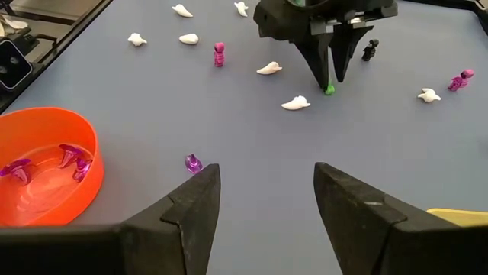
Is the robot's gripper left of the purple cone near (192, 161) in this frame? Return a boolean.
false
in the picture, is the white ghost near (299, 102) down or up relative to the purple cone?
up
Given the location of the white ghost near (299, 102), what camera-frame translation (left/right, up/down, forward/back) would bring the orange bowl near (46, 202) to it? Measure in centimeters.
25.0 centimetres right, 10.3 centimetres up, 9.3 centimetres forward
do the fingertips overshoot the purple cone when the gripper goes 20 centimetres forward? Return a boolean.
true
